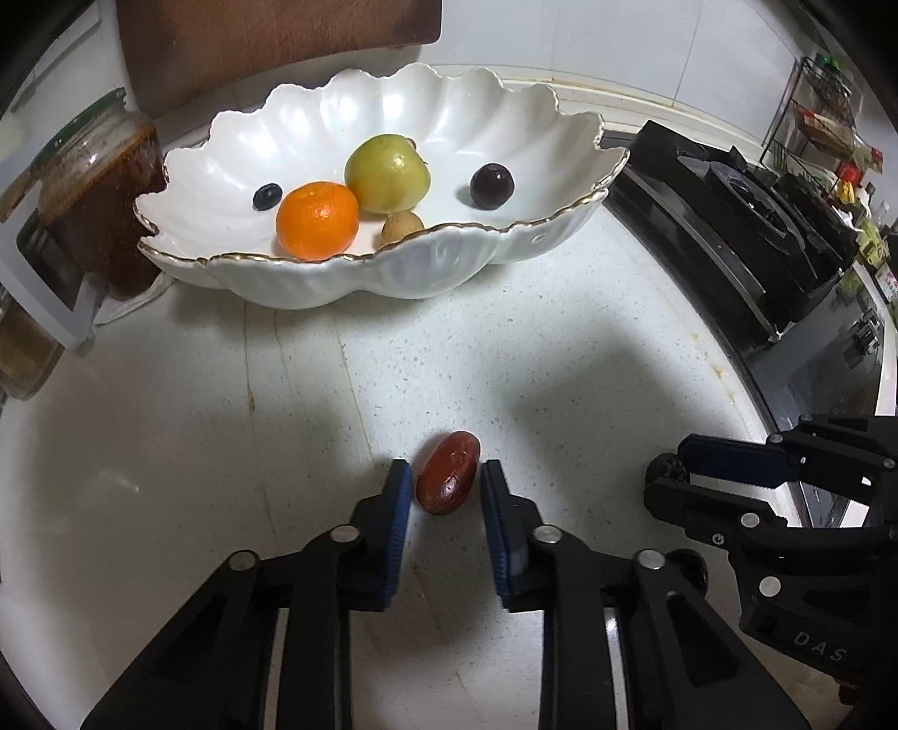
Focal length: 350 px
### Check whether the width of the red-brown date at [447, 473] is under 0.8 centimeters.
No

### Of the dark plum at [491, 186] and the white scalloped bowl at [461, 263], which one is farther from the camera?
dark plum

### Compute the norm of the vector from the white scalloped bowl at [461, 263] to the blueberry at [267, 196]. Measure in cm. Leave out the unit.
17.2

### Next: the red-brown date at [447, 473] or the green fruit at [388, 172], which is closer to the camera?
red-brown date

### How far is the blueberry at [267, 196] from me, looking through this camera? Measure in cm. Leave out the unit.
18.9

